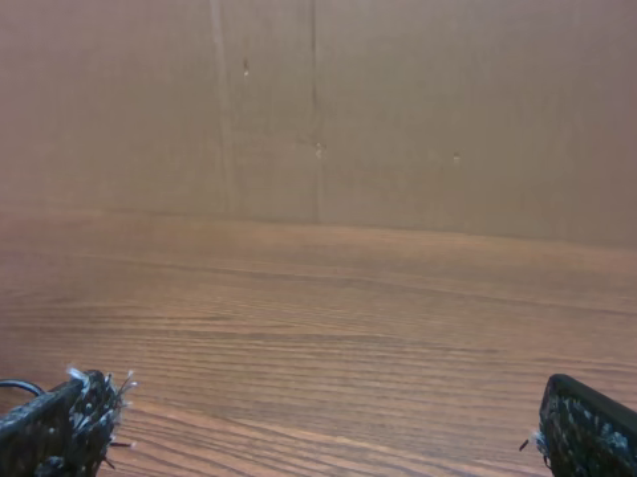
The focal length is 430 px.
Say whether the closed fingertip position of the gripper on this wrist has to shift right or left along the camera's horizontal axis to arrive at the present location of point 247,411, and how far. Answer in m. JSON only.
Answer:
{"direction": "left", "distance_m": 0.057}

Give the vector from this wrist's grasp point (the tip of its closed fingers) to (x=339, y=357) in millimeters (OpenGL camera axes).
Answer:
(15, -71, -289)

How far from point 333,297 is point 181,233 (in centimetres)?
28.8

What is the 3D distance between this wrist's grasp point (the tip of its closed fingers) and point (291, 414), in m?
0.255

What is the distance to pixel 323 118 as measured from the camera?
23.52 inches

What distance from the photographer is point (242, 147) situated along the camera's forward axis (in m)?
0.646

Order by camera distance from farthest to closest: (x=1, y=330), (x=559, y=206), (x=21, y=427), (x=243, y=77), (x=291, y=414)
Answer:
(x=243, y=77), (x=559, y=206), (x=1, y=330), (x=291, y=414), (x=21, y=427)

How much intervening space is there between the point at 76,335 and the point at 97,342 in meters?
0.028

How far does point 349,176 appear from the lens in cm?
62.0

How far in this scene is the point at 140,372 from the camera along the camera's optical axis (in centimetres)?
37.7

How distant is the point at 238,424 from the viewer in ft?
1.053

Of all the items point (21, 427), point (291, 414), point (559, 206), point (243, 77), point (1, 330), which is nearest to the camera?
point (21, 427)

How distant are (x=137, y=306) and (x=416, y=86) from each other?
1.400ft

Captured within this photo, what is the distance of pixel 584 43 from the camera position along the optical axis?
1.581 feet

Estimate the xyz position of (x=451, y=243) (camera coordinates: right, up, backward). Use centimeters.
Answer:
(18.2, -0.6, -58.2)

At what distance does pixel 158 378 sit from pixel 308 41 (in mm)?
442

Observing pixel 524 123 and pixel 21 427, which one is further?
pixel 524 123

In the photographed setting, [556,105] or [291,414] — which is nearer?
[291,414]

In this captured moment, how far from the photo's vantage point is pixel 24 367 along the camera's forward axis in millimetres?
389

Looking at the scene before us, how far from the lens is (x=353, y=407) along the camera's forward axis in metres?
0.331

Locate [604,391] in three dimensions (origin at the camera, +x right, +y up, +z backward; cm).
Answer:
(22.8, -12.2, -33.2)

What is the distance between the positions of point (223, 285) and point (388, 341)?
207 millimetres

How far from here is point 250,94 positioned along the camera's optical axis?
61.2 cm

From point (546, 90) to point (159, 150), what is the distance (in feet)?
1.826

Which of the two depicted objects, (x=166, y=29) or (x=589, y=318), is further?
(x=166, y=29)

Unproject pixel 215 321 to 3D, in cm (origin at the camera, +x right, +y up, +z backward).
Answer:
(-10.4, -8.4, -44.1)

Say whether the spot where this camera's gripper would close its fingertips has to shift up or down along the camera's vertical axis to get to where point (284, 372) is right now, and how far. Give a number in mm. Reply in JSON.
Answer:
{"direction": "down", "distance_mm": 80}
